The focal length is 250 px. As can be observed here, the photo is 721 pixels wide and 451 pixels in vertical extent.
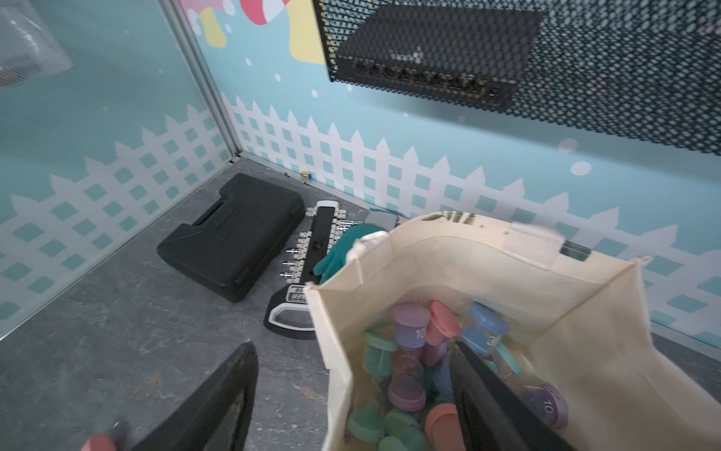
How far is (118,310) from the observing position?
18.38 inches

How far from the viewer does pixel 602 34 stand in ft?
0.482

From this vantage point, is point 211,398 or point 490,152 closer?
point 211,398

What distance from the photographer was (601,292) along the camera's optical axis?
21.4 centimetres

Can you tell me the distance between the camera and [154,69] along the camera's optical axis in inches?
22.75

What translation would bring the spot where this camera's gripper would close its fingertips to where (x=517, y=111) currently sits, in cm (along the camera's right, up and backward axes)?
(12.2, 12.6, -9.5)

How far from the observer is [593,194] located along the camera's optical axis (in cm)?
35.5

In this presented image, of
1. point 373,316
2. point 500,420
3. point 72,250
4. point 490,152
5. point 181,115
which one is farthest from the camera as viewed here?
point 181,115

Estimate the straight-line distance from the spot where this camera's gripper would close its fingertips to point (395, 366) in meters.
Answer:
0.244

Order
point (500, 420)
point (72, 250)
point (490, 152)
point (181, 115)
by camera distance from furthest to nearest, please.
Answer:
point (181, 115), point (72, 250), point (490, 152), point (500, 420)

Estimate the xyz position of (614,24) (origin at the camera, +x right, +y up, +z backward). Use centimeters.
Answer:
(14.7, 10.3, -14.2)

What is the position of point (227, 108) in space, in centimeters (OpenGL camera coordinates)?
(-36.1, 29.4, -71.5)

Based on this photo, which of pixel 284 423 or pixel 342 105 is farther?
pixel 342 105

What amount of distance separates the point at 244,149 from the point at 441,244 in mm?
743

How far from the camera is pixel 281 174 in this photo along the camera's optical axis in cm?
69.4

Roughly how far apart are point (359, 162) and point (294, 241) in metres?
0.215

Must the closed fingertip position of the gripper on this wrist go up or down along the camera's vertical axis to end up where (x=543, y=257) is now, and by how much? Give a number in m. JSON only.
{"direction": "up", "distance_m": 0.021}

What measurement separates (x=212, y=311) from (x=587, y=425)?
0.540 meters

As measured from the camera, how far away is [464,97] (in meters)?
0.202

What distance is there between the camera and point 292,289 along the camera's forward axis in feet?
1.503

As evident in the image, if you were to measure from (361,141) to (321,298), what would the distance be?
1.320ft

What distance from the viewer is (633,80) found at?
14.9 cm

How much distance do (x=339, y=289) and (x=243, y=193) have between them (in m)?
0.431

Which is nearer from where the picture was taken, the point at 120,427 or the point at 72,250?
the point at 120,427

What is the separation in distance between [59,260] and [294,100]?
0.603m

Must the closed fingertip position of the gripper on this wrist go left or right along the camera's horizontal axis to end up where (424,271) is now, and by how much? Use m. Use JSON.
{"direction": "right", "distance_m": 0.075}

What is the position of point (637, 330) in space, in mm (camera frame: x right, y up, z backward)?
(203, -74, -181)
